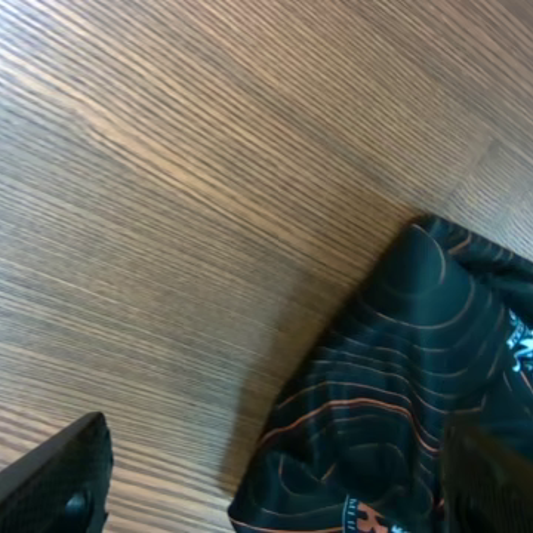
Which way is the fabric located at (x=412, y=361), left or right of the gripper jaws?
Right.
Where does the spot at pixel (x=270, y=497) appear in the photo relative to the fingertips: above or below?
Below.
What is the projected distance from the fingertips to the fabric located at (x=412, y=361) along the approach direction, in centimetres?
11.4 centimetres.
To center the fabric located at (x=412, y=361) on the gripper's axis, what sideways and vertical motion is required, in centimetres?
6.4 centimetres to the right and 6.8 centimetres down.
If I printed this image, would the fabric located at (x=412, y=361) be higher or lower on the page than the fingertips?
Higher.
